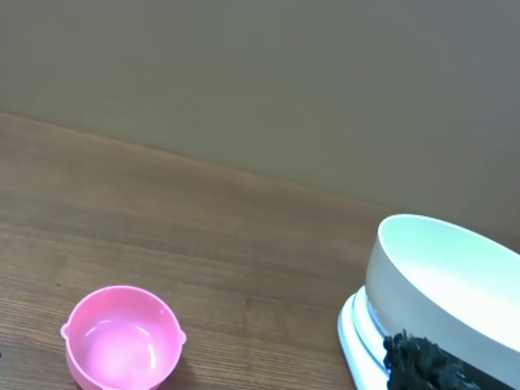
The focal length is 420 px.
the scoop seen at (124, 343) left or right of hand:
Left.
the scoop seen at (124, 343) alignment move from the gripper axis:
Left 0.054m, down 0.145m.
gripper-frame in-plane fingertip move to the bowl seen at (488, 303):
Right 0.252m, down 0.166m.
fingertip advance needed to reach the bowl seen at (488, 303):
0.223m.
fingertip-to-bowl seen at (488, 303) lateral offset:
Right 0.252m.
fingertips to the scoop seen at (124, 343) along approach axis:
0.154m.
